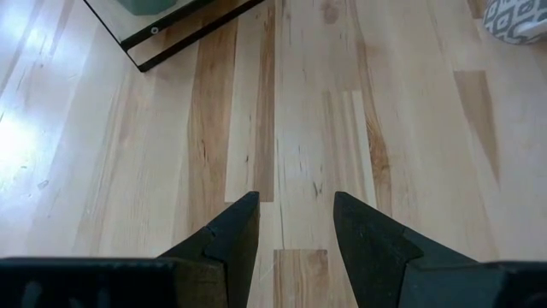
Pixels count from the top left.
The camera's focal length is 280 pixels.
- Should the end effector go left or right so it's aligned with the lettered white mug?
- Right.
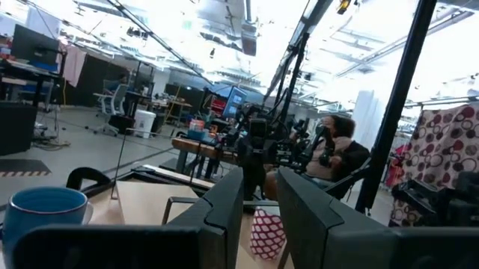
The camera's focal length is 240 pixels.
- Should the end effector go left or right so it's aligned with the blue mug?
- Left.
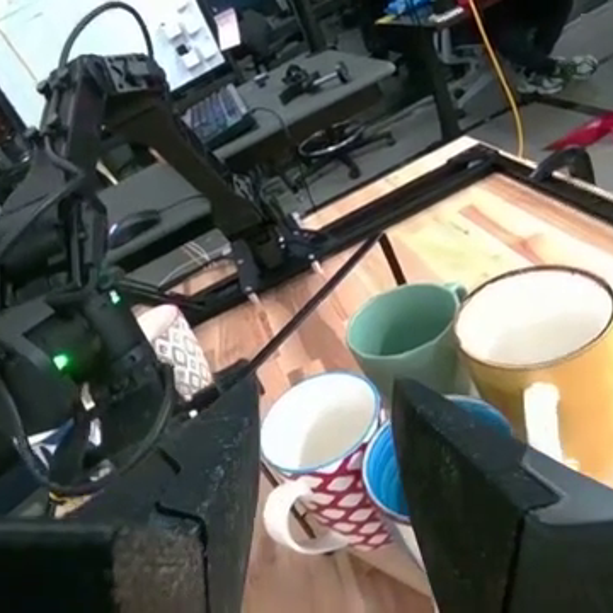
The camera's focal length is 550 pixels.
- Should the end effector go left or right so it's aligned with the blue mug?
- Right.
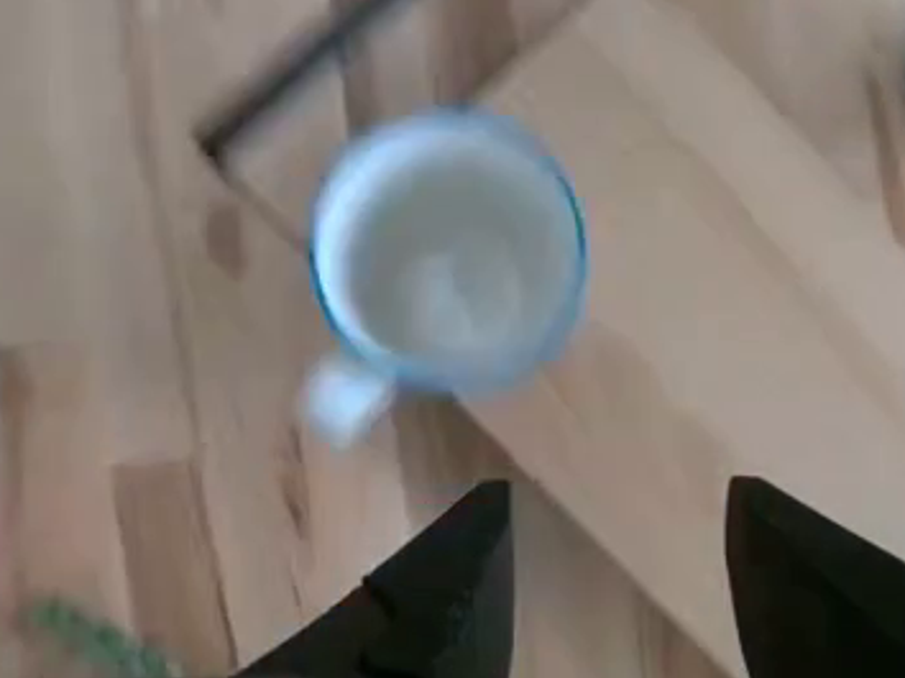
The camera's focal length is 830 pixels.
- Should the end effector go left or right so it's aligned with the white mug located at x=446, y=246?
- Left.
